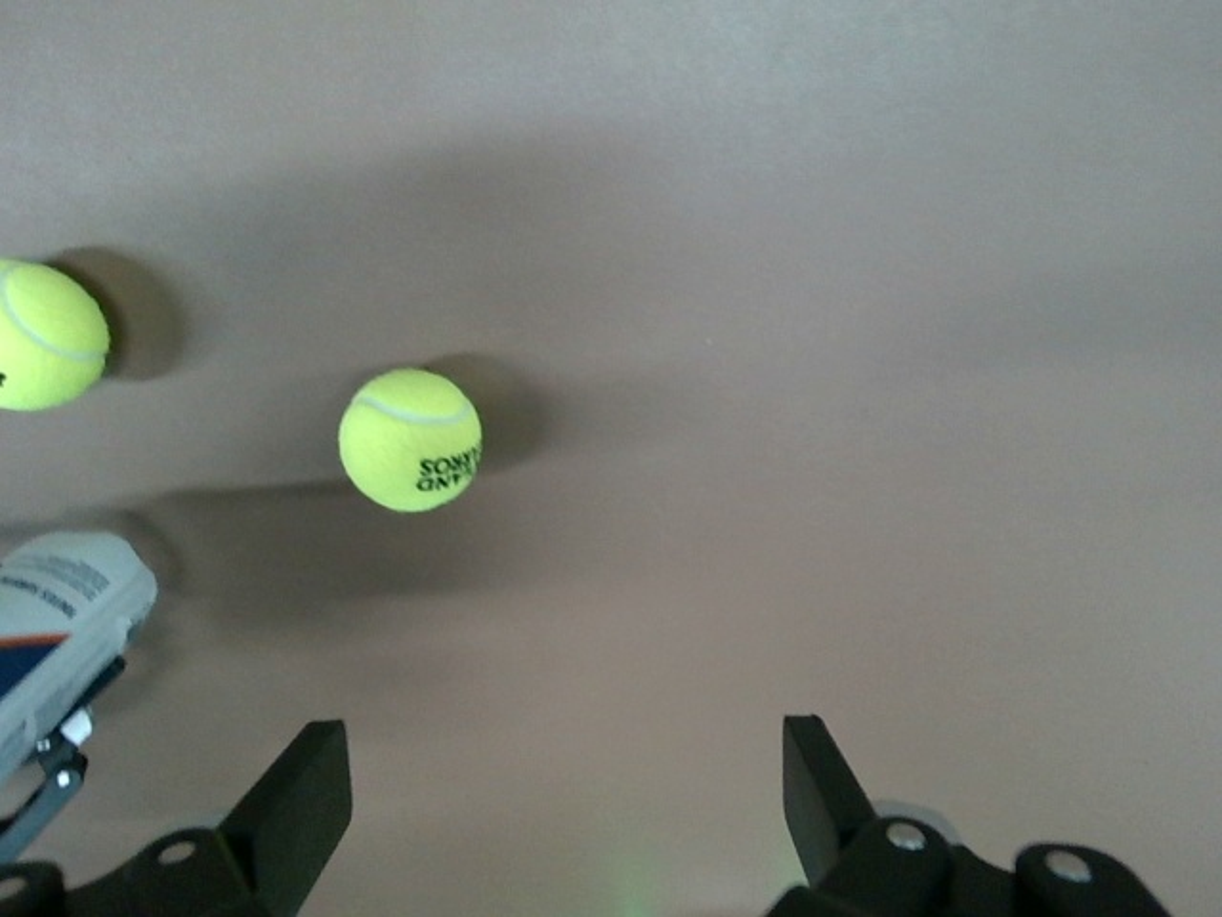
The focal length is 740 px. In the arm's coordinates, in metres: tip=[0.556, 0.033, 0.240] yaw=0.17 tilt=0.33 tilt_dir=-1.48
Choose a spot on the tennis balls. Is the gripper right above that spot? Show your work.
Tennis balls: at (42, 335)
Where the gripper would land: (601, 373)
Error right in the picture ≈ -0.246 m
Error up in the picture ≈ 0.038 m
Picture right, in the arm's axes = (cos(yaw), sin(yaw)) = (cos(0.17), sin(0.17)) = (0.986, 0.169)
Picture up, in the arm's axes = (-sin(yaw), cos(yaw)) = (-0.169, 0.986)
Move = error right · picture right + error up · picture up = -0.246 · (0.986, 0.169) + 0.038 · (-0.169, 0.986) = (-0.249, -0.004) m
Target = tip + move = (0.556, 0.033) + (-0.249, -0.004) = (0.307, 0.029) m
Distance to move = √((-0.249)² + (-0.004)²) = 0.249 m
Lined up (within 0.02 m)? 0.249 ≥ 0.02, so no
